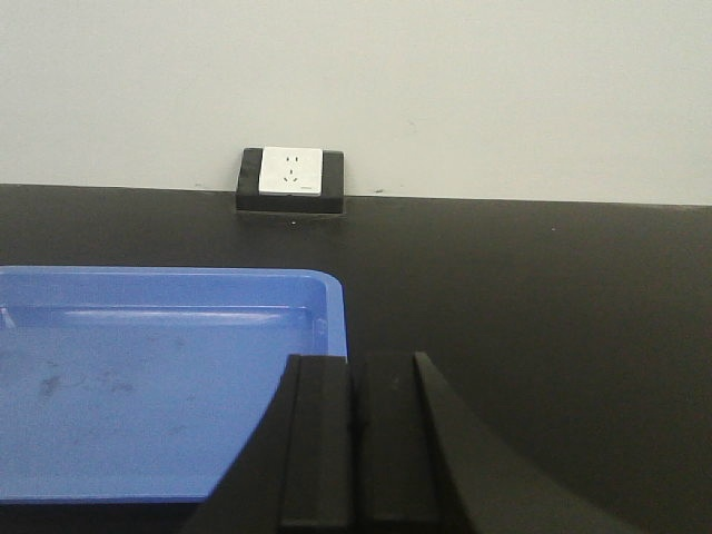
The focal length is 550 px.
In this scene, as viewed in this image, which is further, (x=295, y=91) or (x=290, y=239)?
(x=295, y=91)

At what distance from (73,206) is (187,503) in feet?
1.85

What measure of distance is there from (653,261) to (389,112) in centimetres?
40.0

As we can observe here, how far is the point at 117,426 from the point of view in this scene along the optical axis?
0.36 meters

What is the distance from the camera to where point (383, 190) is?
851 millimetres

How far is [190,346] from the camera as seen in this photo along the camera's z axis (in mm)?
449

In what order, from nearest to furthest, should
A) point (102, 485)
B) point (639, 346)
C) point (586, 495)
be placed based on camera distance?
point (102, 485) < point (586, 495) < point (639, 346)

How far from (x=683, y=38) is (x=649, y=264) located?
351 mm

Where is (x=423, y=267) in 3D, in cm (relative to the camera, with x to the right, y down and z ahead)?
(7.6, 2.1, 61.7)

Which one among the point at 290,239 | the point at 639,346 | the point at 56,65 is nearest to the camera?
the point at 639,346

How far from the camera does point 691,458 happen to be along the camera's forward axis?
37.0 cm

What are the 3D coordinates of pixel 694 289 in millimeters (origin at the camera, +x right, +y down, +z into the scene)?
(368, 44, 601)

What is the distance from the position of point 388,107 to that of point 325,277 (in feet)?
1.24

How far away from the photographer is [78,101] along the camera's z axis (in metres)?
0.79

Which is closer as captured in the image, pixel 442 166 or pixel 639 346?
pixel 639 346

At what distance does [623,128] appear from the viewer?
82.5cm

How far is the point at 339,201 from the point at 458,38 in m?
0.28

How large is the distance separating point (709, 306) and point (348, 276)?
0.37 m

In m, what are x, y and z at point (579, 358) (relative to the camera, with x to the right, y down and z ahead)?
(0.189, 0.093, 0.468)

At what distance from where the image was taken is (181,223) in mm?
710

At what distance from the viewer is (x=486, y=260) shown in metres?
0.64

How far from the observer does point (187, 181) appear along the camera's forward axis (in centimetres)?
83.3

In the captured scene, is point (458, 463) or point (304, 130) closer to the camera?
point (458, 463)
